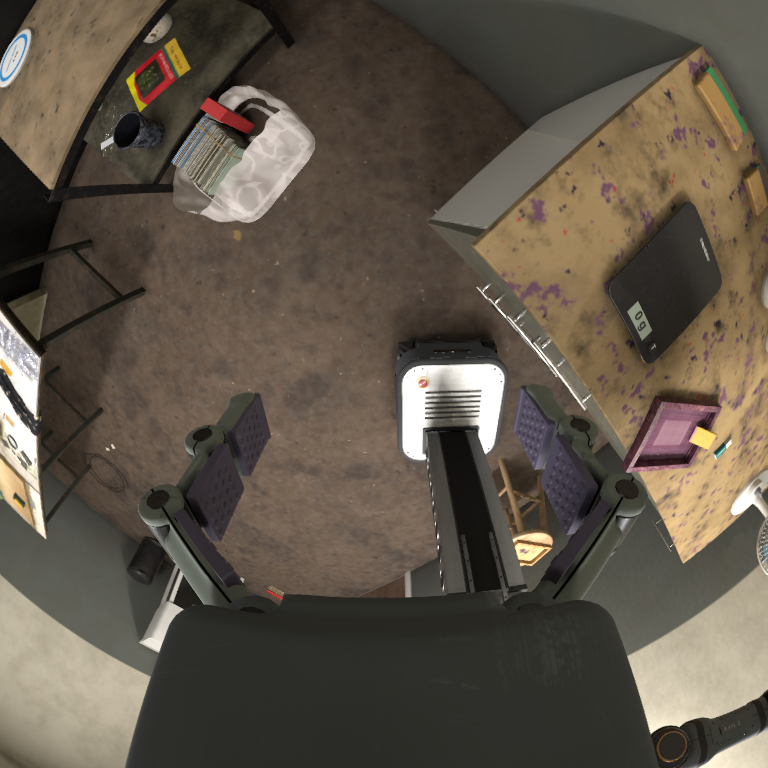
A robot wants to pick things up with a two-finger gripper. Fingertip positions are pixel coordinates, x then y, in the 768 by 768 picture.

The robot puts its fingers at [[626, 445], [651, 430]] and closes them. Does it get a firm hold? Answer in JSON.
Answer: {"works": false, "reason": "off_balance"}

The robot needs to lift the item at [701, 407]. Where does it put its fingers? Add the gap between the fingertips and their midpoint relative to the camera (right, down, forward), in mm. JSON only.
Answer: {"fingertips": [[683, 413], [698, 390]], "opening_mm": 54, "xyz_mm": [589, 35, 467]}

